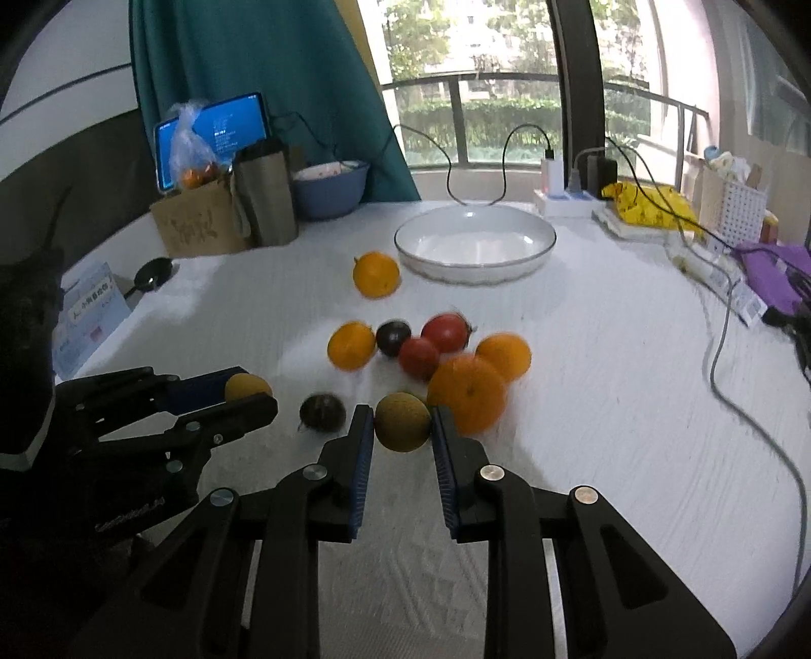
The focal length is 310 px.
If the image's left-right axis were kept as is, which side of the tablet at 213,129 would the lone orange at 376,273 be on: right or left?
right

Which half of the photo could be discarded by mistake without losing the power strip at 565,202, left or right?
left

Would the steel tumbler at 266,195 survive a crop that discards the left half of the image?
no

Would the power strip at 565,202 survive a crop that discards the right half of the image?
no

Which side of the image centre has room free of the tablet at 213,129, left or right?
right

